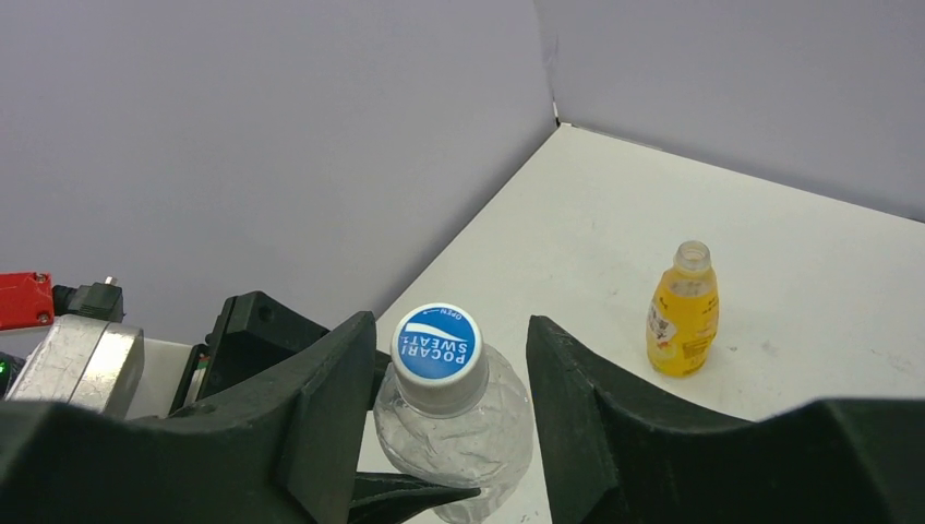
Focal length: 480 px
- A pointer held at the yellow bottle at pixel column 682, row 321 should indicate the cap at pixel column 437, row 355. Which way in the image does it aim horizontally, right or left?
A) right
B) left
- B)
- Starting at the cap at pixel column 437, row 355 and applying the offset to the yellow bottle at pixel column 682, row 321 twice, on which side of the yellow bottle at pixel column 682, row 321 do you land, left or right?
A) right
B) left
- A)
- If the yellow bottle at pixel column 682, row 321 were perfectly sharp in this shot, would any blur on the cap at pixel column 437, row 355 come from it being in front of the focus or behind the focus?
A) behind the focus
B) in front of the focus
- B)
